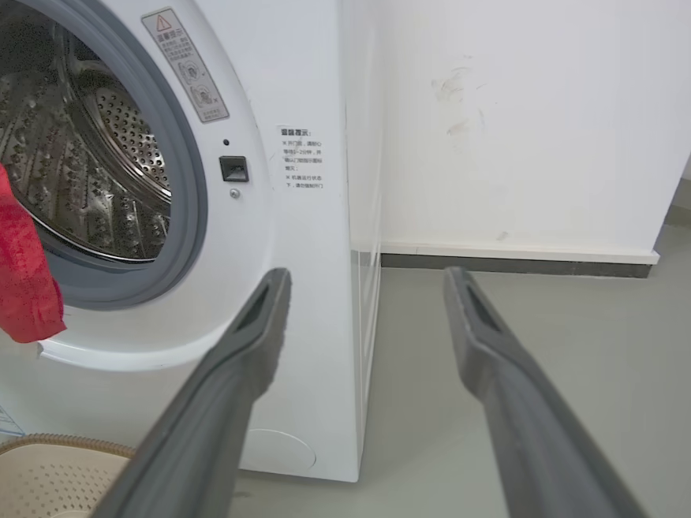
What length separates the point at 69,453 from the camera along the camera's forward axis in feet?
1.635

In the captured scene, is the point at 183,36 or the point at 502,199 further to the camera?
the point at 502,199

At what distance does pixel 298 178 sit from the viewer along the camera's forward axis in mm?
313

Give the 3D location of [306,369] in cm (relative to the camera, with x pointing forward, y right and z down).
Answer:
(43.5, -4.3, 12.2)

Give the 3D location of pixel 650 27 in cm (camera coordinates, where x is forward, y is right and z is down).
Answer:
(69.8, 58.2, -44.4)

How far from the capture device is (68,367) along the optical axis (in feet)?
1.623

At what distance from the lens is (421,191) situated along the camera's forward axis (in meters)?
0.950

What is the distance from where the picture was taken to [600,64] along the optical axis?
74.5 centimetres

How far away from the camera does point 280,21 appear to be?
25.5 cm

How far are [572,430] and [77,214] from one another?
32.36 inches

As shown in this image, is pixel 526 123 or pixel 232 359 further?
pixel 526 123

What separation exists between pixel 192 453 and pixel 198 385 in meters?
0.015

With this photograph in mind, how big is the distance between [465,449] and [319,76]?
591 mm

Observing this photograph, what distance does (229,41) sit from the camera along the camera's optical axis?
26.6 centimetres

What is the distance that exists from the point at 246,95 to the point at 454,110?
0.669 m

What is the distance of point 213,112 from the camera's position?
0.315 metres

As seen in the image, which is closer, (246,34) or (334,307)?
(246,34)

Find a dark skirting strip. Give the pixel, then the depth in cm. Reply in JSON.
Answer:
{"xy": [520, 265], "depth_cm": 99.5}

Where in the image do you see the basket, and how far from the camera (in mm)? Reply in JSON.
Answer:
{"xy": [16, 482], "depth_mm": 503}

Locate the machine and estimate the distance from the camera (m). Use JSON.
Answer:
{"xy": [300, 72], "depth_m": 0.270}
